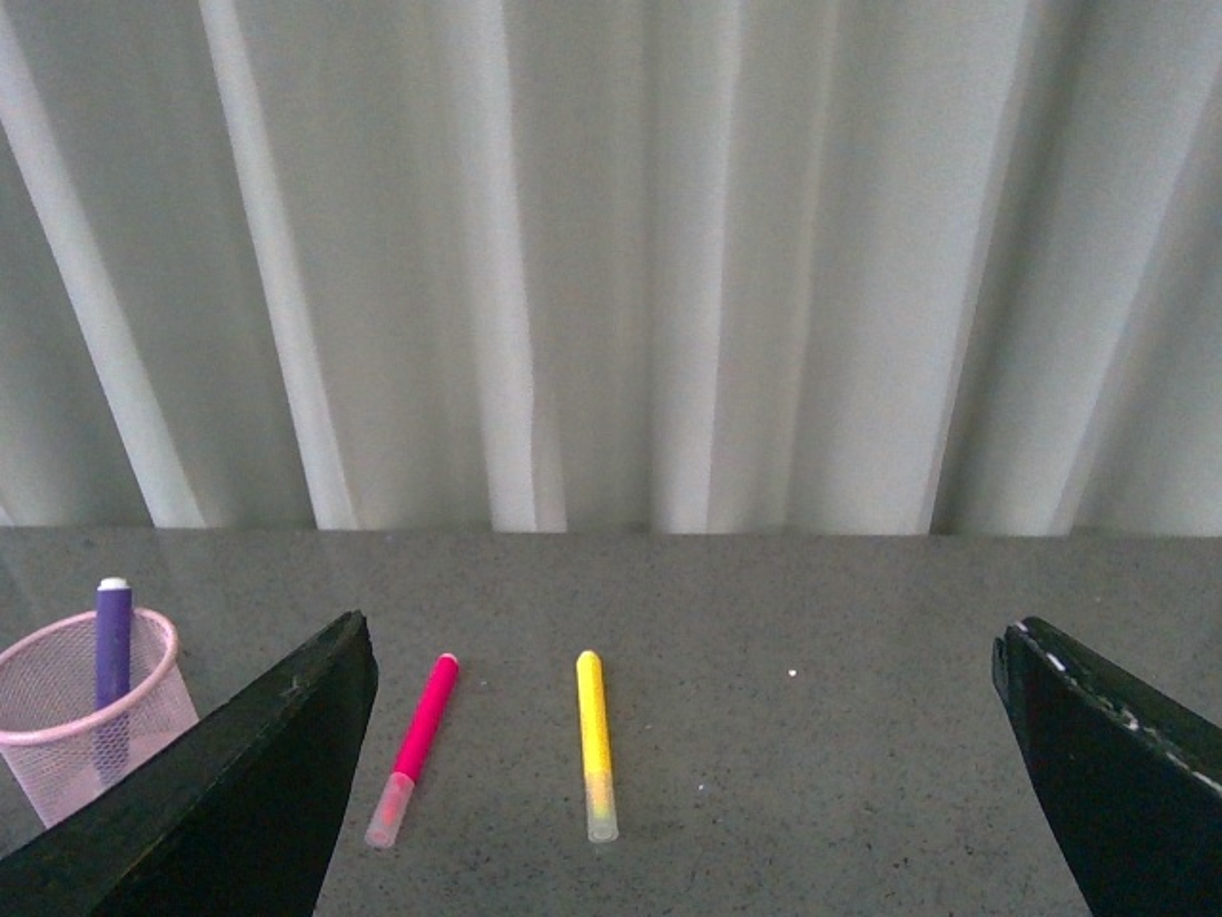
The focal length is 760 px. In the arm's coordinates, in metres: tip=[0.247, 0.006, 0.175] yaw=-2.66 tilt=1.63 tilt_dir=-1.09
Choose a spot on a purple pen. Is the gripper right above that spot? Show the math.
Purple pen: pixel (111, 658)
Spot straight below the gripper: below the image
Error right in the image ≈ -0.261 m
Error up in the image ≈ 0.209 m
Image right, in the arm's axes = (cos(yaw), sin(yaw)) = (cos(-2.66), sin(-2.66)) = (-0.886, -0.463)
Image up, in the arm's axes = (-sin(yaw), cos(yaw)) = (0.463, -0.886)
Move = error right * image right + error up * image up = -0.261 * (-0.886, -0.463) + 0.209 * (0.463, -0.886) = (0.328, -0.064) m
Goal = tip + move = (0.247, 0.006) + (0.328, -0.064) = (0.575, -0.058) m
Distance to move = sqrt(0.328^2 + (-0.064)^2) = 0.334 m
Lined up (within 0.02 m)? 0.334 >= 0.02, so no
